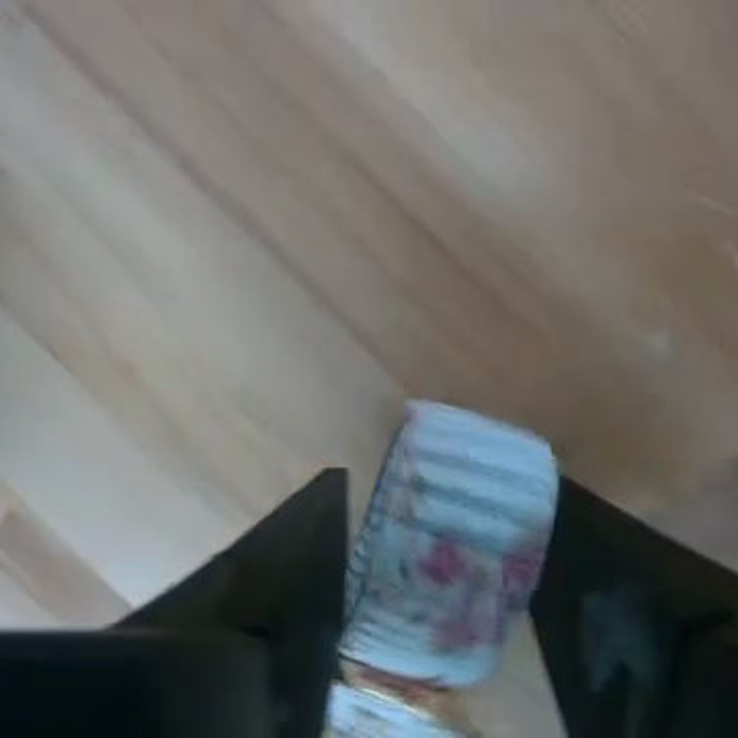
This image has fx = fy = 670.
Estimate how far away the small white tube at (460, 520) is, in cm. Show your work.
Real size ≈ 3.9 cm
Endpoints: (407, 677), (495, 421)
Apparent size = √((495 − 407)² + (677 − 421)²) = 271 px
Distance from the camera = focal length × real size ÷ apparent size = 670 × 3.9 ÷ 271 = 9.6 cm
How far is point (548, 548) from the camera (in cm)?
8.9
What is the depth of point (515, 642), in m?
0.12
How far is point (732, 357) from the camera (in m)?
0.09
